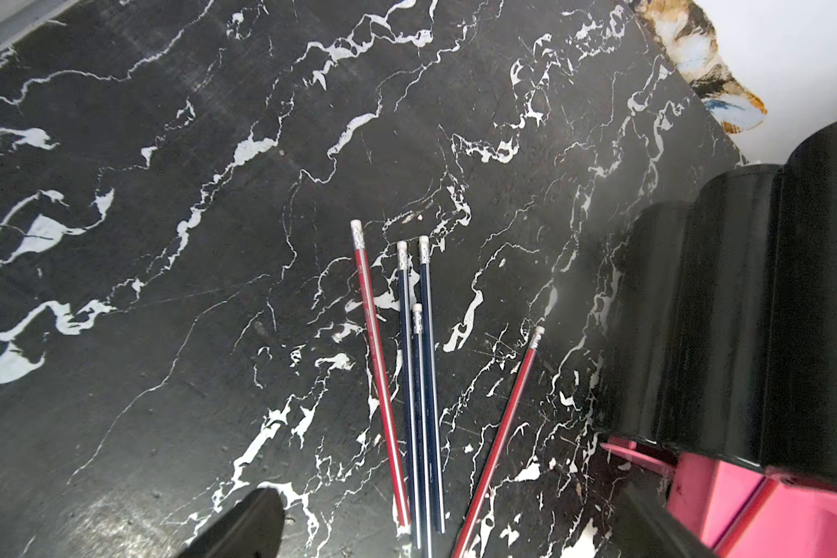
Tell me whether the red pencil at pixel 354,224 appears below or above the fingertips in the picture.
Above.
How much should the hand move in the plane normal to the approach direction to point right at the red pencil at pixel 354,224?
Left by 2.5 in, then up by 1.1 in.
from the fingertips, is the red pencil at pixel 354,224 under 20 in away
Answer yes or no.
Yes.
